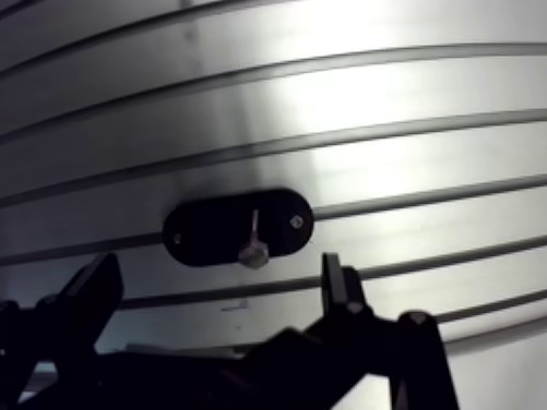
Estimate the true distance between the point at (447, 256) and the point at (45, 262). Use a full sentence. Measured point to point, the point at (447, 256) and the point at (45, 262) are 12.5 inches apart.
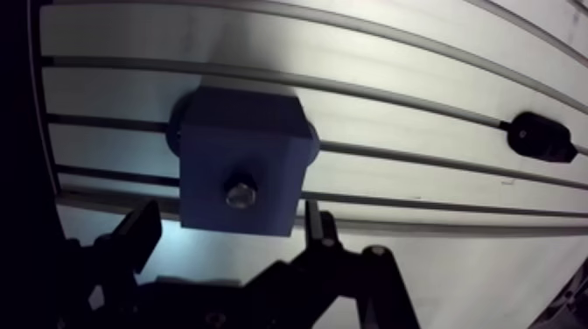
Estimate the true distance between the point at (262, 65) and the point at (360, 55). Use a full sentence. Measured point to point, the point at (262, 65) and the point at (360, 55) are 2.8 inches apart.
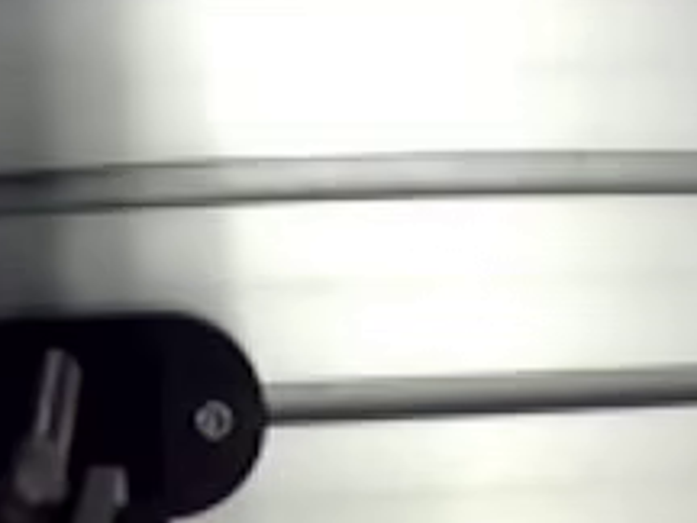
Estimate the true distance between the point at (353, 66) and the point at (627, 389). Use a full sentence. Measured point to point, the point at (353, 66) and the point at (627, 389) are 3.9 inches apart.
